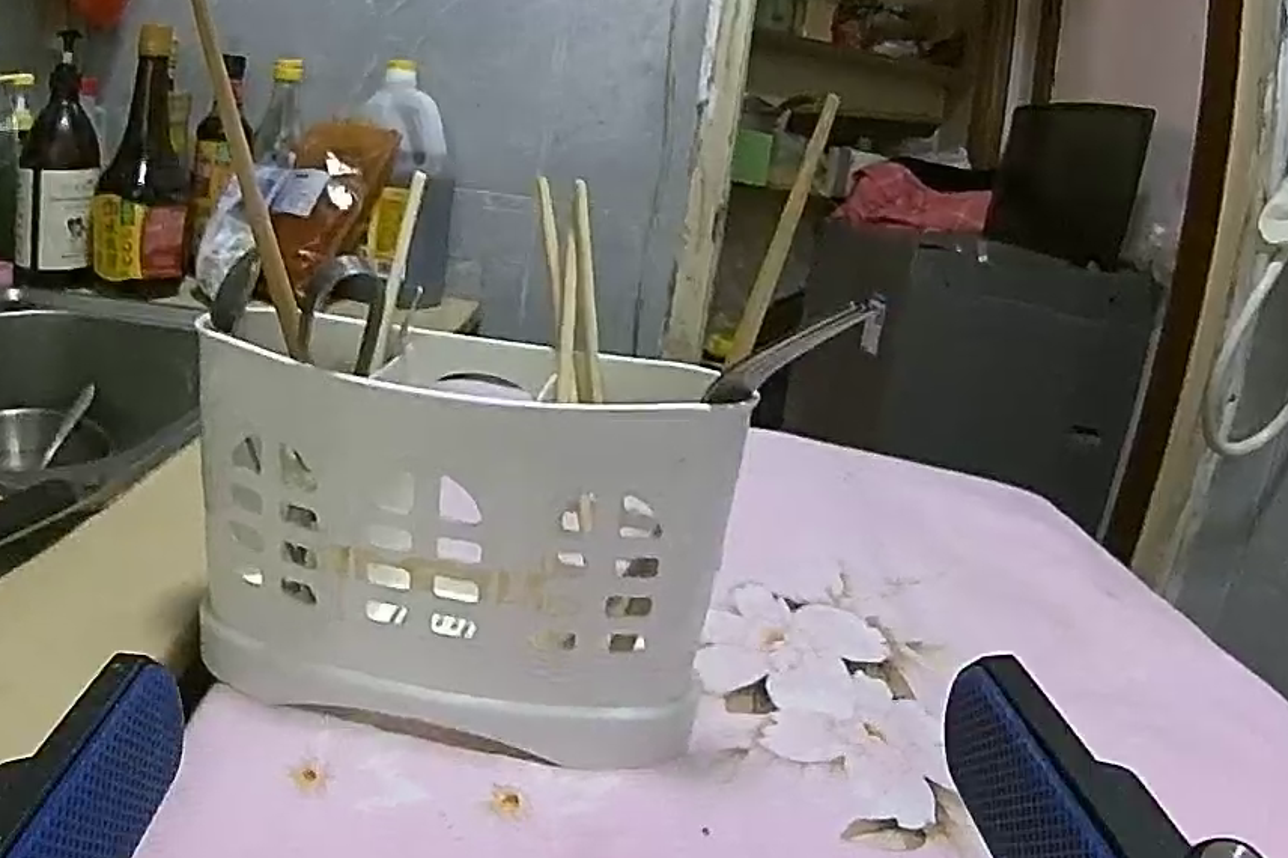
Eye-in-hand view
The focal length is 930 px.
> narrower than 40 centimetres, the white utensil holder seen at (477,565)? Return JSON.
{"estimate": true}
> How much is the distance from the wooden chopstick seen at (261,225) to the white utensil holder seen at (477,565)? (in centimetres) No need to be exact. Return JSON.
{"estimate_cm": 13}
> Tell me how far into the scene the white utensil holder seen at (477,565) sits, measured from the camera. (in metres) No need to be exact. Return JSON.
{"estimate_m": 0.28}
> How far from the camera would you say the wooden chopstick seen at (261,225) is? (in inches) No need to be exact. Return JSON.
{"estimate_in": 11}
